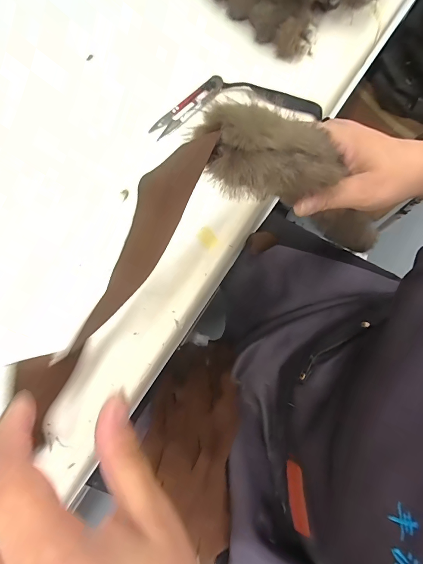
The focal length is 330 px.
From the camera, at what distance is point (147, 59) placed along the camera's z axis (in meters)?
0.543

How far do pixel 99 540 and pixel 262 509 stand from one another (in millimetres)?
290

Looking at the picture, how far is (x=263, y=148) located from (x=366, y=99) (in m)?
0.824

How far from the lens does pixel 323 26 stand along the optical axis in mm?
406

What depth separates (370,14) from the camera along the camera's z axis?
1.277 ft

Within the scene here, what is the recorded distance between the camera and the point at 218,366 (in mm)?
461

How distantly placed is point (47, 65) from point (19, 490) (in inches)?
28.17

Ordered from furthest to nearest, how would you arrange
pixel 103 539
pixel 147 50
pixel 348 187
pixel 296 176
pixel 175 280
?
pixel 147 50
pixel 175 280
pixel 348 187
pixel 296 176
pixel 103 539

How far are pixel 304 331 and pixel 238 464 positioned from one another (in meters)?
0.181

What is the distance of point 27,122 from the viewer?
67.7cm

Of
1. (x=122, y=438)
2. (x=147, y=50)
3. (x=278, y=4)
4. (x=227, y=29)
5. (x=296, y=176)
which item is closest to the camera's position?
(x=122, y=438)

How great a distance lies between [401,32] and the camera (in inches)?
28.35

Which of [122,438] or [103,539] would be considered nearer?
[103,539]

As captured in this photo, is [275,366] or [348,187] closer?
[348,187]

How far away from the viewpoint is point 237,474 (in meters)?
0.373

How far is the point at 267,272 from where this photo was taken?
46.3cm

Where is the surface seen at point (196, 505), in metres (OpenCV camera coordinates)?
(-0.016, 0.235, 0.351)

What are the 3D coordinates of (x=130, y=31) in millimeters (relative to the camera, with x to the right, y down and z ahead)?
(-127, -393, 523)

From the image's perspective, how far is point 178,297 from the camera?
0.315 m

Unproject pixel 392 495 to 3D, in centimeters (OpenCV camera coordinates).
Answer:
(10.4, 12.3, 19.2)

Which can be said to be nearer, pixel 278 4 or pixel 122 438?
pixel 122 438

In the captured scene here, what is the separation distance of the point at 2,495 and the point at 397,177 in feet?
0.917

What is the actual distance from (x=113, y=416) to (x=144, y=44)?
0.579 meters
